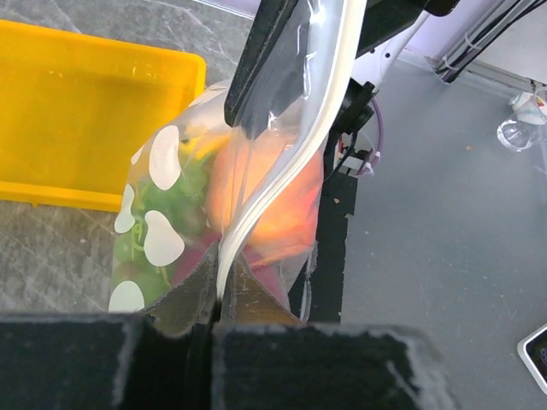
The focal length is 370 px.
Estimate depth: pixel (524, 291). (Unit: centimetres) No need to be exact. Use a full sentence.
Measured from the camera, pixel (524, 291) is 60 cm away.
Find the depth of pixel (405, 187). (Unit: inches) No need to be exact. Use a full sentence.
Pixel (405, 187) lies at roughly 24 in from the camera.
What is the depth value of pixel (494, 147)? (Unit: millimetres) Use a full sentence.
From where the picture was taken, pixel (494, 147) is about 724 mm away.
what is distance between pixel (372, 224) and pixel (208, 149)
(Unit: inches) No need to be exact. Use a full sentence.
Measured point to point, pixel (372, 224) and pixel (208, 149) are 18 in apart.
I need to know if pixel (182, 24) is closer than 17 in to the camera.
nope
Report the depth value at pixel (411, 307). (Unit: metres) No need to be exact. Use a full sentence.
The camera sees pixel (411, 307) at a depth of 0.53 m.
